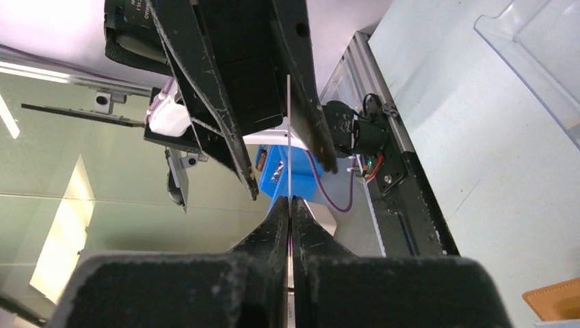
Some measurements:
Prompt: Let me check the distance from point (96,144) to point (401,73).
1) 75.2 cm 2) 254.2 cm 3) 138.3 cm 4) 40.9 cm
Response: 3) 138.3 cm

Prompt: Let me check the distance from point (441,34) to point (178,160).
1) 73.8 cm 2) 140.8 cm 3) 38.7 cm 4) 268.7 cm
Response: 1) 73.8 cm

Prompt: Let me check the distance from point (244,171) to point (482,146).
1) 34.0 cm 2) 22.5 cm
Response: 1) 34.0 cm

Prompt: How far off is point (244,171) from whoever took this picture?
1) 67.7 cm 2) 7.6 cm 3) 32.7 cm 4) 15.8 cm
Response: 4) 15.8 cm

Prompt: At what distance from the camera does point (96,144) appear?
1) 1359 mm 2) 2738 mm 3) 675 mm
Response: 1) 1359 mm

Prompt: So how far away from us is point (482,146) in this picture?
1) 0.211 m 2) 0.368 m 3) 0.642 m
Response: 2) 0.368 m

